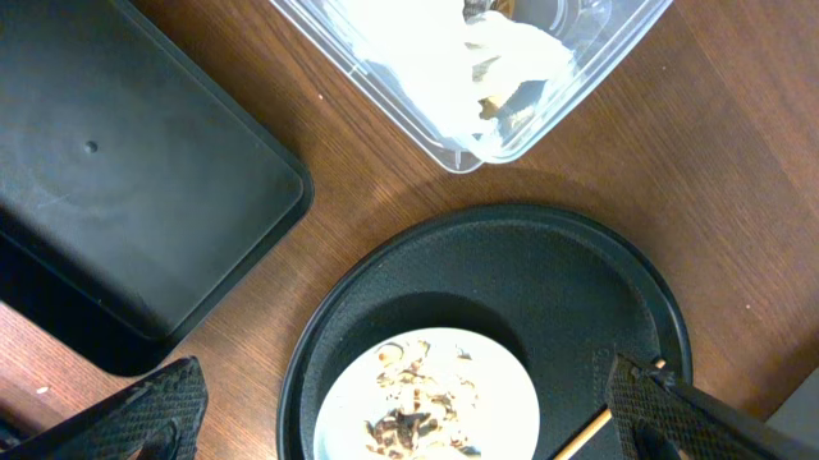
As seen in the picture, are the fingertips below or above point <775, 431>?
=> above
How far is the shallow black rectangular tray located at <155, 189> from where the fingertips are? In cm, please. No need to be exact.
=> 27 centimeters
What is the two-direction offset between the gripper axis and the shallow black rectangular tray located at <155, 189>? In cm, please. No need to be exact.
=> 18 centimeters left, 3 centimeters down
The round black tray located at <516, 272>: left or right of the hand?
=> right
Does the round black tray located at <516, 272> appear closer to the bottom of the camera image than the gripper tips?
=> no
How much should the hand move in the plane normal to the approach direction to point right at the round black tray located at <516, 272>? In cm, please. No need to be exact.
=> 9 centimeters right, 11 centimeters down
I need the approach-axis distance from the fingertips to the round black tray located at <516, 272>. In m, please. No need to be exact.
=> 0.23 meters
